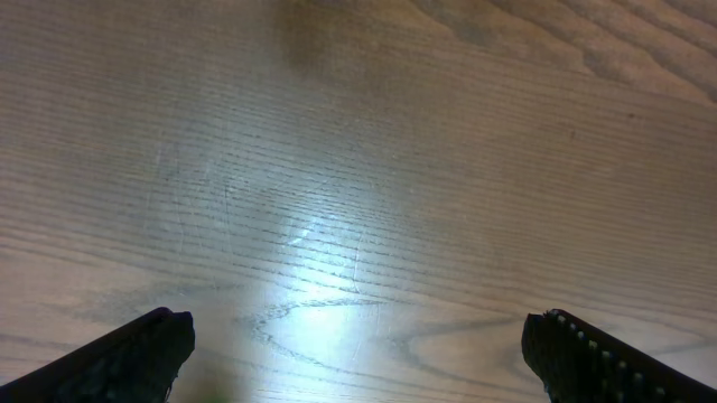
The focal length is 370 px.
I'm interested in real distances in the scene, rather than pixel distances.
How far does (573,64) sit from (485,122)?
6.0cm

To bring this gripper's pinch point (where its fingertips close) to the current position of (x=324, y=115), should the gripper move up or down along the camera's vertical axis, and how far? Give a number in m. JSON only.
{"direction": "up", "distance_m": 0.084}

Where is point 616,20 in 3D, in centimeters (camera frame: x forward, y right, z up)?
(20.7, 14.7, 10.4)

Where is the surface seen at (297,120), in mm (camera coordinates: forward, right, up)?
(212, -37, 48)

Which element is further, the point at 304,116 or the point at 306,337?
the point at 306,337

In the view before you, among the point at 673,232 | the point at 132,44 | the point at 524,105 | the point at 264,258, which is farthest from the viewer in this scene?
the point at 673,232

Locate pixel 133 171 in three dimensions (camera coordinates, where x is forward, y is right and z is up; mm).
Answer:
(214, -135, 18)

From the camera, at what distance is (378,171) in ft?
0.750

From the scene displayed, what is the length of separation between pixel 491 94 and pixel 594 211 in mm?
119

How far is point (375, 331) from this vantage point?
0.279 metres

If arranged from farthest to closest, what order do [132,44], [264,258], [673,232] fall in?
[673,232] → [264,258] → [132,44]

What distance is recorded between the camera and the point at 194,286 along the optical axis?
24.8 centimetres

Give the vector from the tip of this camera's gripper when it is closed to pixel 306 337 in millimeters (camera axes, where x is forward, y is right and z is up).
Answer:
(180, -40, -69)

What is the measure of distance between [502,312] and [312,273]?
0.499 ft

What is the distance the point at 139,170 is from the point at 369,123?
13.9 cm

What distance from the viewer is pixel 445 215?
9.66 inches

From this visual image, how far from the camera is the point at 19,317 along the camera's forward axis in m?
0.244

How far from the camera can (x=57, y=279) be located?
0.236m

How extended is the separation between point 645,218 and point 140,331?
0.315m

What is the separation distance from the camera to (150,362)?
0.082 metres

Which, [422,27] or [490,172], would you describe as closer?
[422,27]

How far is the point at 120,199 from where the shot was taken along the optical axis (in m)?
0.220

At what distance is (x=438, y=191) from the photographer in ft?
0.781

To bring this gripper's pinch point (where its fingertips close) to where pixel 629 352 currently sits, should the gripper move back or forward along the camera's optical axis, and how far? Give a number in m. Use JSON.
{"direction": "back", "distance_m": 0.026}

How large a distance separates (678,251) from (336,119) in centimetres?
27.9

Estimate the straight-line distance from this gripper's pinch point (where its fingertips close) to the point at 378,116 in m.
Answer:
0.147
